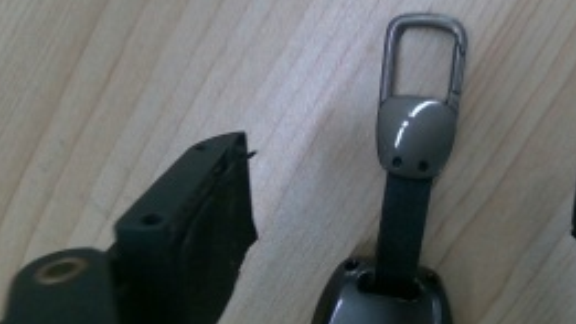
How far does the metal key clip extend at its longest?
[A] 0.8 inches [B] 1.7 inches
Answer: B
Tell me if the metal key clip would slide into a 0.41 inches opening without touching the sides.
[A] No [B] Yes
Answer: A
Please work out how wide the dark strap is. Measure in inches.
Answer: 0.4 inches
